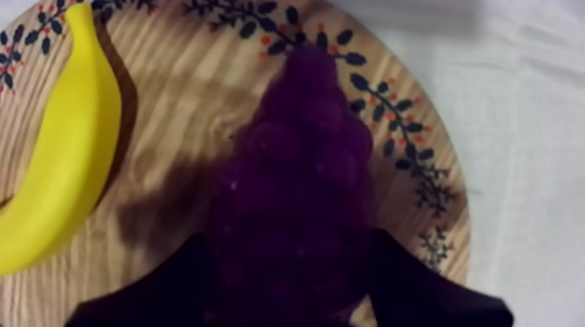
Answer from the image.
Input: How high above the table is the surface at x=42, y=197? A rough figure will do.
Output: Roughly 3 cm
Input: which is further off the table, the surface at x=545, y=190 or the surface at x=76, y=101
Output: The surface at x=76, y=101
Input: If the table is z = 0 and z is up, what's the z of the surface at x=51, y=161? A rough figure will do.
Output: Roughly 3 cm
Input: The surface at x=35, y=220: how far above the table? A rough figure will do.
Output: Roughly 3 cm
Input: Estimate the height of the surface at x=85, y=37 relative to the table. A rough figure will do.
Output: Roughly 2 cm
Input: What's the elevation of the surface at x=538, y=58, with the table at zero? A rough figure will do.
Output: Roughly 0 cm
